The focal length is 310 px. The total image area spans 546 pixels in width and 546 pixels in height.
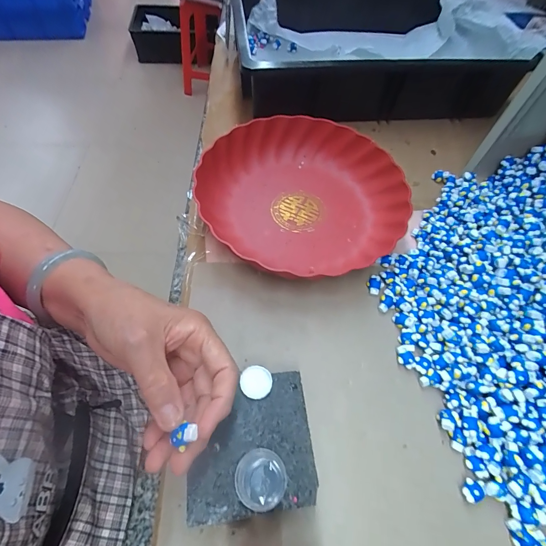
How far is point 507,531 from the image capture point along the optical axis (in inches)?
9.53

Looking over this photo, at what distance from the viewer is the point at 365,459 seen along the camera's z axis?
26.3cm

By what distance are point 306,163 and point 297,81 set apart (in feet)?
0.419

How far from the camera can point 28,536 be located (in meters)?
0.186

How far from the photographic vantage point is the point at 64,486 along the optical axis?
9.90 inches

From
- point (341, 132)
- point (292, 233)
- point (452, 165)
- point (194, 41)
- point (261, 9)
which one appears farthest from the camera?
point (194, 41)

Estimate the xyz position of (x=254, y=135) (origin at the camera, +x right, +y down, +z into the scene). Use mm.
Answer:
(-26, -187, 423)

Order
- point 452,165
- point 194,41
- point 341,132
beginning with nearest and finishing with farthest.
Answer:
point 341,132 → point 452,165 → point 194,41

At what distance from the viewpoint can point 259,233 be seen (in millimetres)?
377

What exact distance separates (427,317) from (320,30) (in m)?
0.634

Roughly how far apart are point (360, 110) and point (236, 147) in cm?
28.0

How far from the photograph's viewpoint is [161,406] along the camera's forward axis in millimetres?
189

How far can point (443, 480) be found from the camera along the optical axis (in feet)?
0.847

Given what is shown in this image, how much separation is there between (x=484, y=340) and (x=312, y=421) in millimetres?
177

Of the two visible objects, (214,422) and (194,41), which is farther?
(194,41)

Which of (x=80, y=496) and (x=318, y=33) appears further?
(x=318, y=33)

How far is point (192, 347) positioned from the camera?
0.215 m

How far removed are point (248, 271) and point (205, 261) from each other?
0.165ft

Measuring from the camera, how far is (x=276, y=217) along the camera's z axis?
39.3 cm

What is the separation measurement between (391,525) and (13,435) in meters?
0.274

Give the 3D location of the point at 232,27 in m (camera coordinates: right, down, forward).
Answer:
(-0.077, -0.461, 0.582)

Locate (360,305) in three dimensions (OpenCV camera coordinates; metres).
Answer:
(0.096, 0.035, 0.339)

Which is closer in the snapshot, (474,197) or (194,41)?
(474,197)
